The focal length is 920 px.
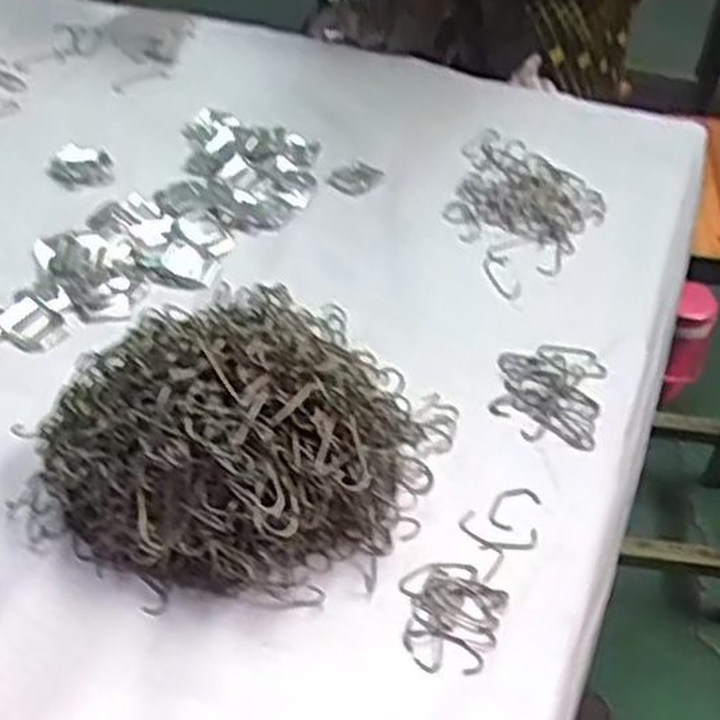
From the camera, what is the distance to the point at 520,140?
74.9cm

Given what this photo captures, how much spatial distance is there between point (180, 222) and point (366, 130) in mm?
174

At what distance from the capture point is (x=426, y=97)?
797 mm

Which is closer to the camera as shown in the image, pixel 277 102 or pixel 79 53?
pixel 277 102

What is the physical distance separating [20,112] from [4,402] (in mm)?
338

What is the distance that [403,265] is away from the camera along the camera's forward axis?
0.635 metres

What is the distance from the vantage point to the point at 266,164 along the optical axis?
2.299 ft

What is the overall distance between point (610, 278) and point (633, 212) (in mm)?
95

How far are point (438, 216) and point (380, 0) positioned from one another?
408 mm

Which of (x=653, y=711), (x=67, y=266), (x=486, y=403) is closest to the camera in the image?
(x=486, y=403)

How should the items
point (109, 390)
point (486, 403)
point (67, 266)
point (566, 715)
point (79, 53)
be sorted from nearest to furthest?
1. point (566, 715)
2. point (109, 390)
3. point (486, 403)
4. point (67, 266)
5. point (79, 53)

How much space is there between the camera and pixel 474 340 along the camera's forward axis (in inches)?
22.38

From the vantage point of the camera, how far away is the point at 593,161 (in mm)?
721

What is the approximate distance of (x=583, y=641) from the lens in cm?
41.8

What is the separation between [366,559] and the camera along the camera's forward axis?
43.8 cm

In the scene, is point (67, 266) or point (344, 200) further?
point (344, 200)

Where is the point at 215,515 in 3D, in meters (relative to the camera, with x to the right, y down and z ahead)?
(-0.064, 0.069, 0.404)

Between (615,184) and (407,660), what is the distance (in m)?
0.440

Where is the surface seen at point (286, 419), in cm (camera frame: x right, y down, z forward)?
(-3.3, 2.8, 41.9)

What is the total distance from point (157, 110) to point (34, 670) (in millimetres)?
503

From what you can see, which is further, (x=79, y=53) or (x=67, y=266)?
(x=79, y=53)

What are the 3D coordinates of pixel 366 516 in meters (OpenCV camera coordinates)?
(0.003, 0.075, 0.438)

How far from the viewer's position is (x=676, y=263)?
2.183 feet
